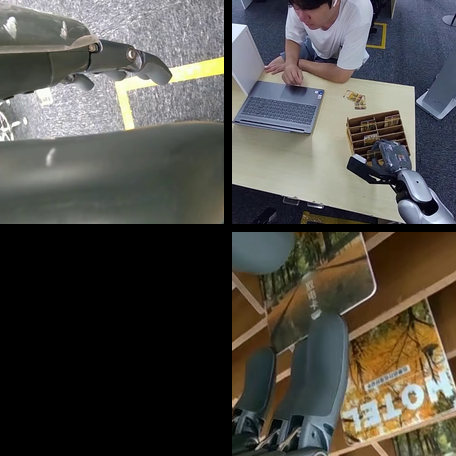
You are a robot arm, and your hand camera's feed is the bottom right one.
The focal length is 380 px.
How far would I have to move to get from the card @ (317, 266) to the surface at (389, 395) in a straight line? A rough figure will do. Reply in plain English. The distance is about 2 inches.
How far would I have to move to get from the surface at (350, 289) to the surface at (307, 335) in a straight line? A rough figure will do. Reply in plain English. The distance is about 1 inch.
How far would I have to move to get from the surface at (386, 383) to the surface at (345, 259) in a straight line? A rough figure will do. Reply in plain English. The distance is about 2 inches.
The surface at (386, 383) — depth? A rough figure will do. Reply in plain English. Somewhere near 6 inches.
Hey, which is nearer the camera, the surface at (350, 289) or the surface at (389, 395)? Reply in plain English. The closer one is the surface at (350, 289).
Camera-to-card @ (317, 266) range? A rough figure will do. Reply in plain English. I'd say 5 inches.
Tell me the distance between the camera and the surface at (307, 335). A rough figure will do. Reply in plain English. Somewhere near 5 inches.
